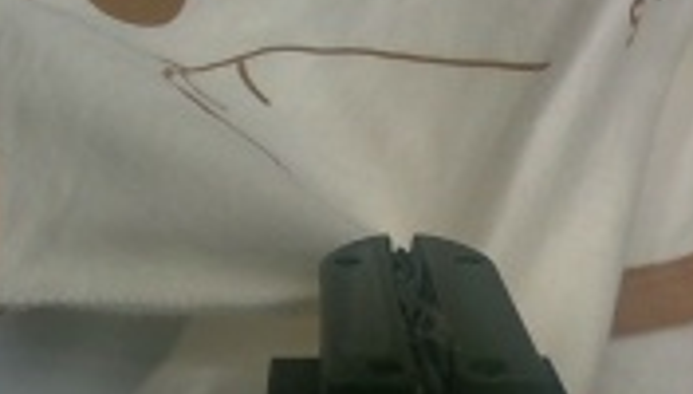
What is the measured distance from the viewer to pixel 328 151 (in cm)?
16.6

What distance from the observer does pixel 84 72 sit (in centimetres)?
15.7

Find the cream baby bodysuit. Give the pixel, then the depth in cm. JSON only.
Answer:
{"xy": [431, 29], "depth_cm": 19.4}

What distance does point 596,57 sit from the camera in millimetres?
174

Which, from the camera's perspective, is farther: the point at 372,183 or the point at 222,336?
the point at 372,183

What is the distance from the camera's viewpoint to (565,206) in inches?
6.04

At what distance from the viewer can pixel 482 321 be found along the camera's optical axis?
0.303 feet

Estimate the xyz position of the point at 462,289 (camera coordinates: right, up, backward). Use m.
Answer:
(0.014, -0.011, -0.101)

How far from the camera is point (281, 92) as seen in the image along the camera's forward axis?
0.596 feet

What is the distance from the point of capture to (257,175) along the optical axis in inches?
5.10

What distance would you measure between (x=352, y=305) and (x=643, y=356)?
0.270ft

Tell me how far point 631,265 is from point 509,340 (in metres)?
0.084

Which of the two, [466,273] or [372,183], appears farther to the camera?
[372,183]

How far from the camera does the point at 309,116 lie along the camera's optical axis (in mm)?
177

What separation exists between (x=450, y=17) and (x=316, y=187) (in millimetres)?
77

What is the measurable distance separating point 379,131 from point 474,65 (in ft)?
0.087

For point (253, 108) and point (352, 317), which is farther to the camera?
point (253, 108)

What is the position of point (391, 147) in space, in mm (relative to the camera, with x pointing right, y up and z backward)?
(9, 10, -175)
